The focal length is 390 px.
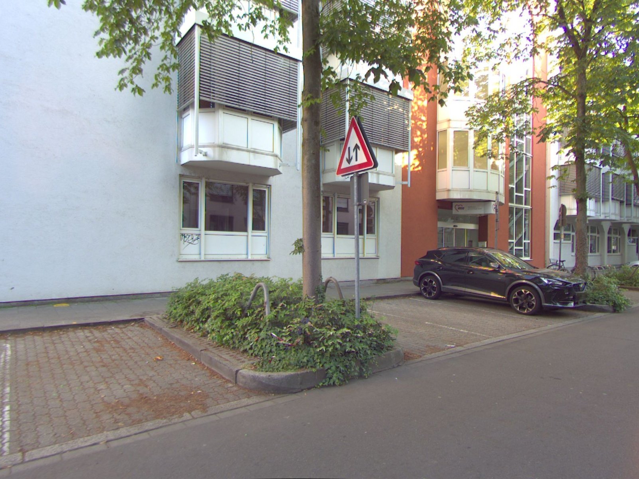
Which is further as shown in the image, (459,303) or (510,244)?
(510,244)

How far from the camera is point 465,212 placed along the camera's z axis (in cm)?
1800

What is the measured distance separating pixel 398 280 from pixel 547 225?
14049 millimetres

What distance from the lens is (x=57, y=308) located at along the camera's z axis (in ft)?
26.4

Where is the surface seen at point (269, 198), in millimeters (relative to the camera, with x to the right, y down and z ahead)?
(-1509, -1164, 11678)

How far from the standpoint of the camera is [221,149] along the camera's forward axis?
9402 millimetres

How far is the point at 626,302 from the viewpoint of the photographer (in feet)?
37.6

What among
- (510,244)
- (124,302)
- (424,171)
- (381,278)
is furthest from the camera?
(510,244)

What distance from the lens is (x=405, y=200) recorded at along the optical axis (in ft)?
52.9

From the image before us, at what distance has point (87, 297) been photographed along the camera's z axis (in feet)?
28.3

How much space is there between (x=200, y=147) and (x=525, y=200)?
2012 centimetres

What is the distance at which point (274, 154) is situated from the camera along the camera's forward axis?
415 inches

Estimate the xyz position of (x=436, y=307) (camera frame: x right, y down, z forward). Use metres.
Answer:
(2.86, 1.59, 9.77)

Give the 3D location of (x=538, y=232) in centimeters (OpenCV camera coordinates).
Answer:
(1281, -40, 2371)

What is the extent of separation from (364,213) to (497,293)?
18.0 ft

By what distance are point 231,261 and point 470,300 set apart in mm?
6715

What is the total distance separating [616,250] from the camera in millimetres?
32950

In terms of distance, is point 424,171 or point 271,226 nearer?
point 271,226

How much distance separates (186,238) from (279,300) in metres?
5.50

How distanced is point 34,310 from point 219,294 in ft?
14.3

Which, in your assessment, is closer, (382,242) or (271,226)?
(271,226)

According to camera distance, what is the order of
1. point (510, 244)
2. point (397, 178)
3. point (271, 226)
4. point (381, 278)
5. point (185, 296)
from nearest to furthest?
point (185, 296)
point (271, 226)
point (397, 178)
point (381, 278)
point (510, 244)

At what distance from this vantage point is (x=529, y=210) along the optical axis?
75.5 ft
